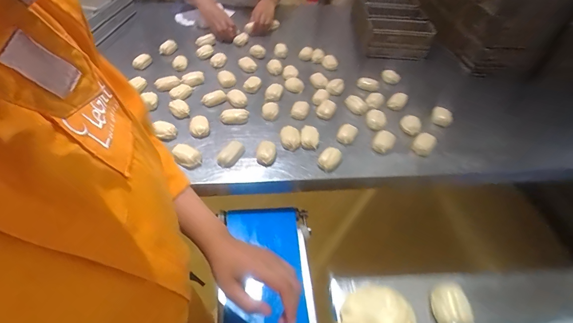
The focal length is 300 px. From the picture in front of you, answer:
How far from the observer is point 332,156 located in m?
0.669

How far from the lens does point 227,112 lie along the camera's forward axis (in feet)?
2.572

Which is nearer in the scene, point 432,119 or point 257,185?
point 257,185

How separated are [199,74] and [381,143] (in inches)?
22.28

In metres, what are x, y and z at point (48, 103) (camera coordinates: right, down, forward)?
(-0.136, -0.033, 0.173)

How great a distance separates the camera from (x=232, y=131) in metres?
0.777

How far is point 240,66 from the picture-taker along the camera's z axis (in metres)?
1.013

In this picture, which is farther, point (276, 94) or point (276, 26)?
point (276, 26)

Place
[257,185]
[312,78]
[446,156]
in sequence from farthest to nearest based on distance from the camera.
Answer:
[312,78]
[446,156]
[257,185]

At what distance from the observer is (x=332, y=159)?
2.187ft

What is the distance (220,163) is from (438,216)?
1106 mm

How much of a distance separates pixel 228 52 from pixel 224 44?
0.159 ft

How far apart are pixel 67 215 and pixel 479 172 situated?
29.83 inches

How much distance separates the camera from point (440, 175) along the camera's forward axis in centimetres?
69.4

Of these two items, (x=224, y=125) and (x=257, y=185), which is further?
(x=224, y=125)

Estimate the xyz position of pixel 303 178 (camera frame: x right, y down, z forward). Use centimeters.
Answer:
(3.6, 3.5, 64.2)

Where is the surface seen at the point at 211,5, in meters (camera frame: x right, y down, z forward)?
(-0.286, -0.598, 1.162)

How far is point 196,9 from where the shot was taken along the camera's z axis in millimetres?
1262

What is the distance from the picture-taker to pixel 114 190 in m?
0.215

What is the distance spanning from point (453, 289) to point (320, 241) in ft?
2.152

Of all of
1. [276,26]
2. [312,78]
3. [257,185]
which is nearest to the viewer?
[257,185]

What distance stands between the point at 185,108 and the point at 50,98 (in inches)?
25.04

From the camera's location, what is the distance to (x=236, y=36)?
1.114 meters
